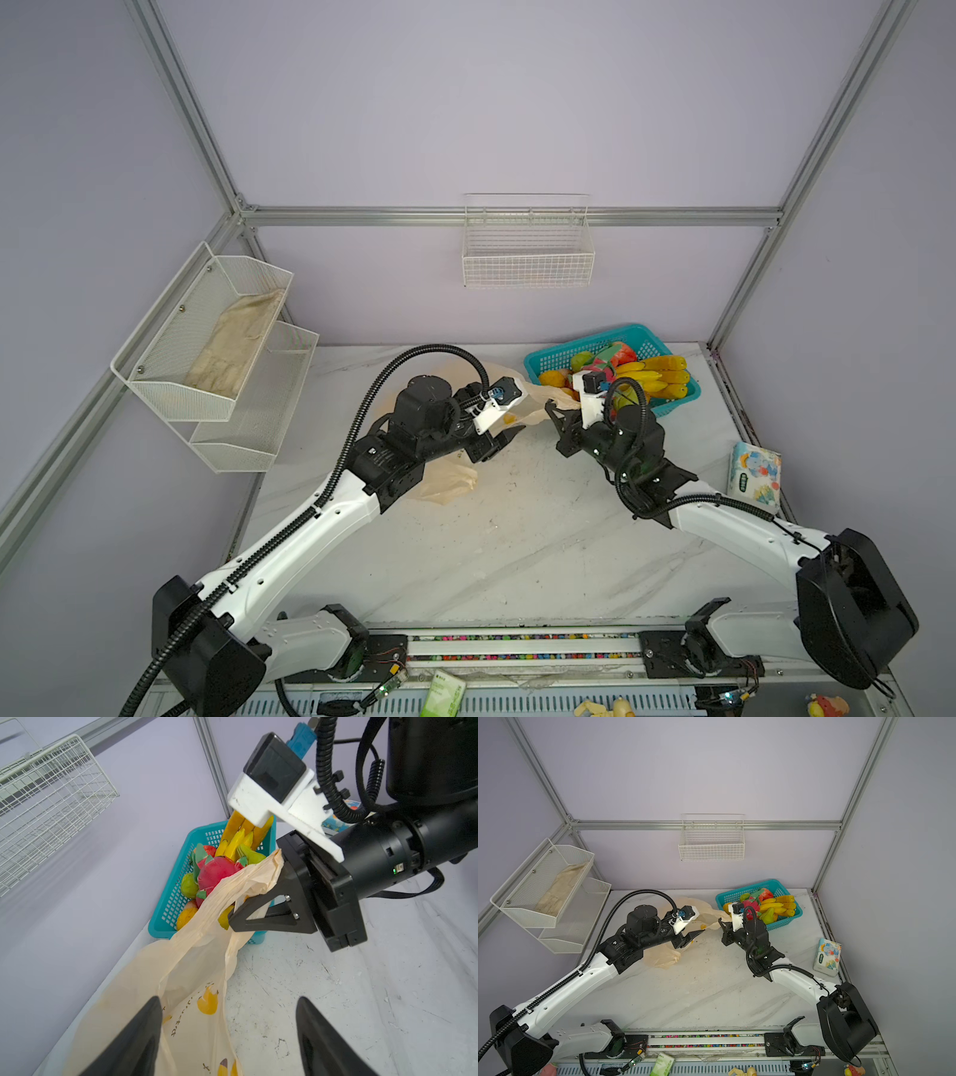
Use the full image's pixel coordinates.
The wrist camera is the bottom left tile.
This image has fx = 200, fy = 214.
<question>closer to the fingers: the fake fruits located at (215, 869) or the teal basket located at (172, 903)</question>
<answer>The fake fruits are nearest.</answer>
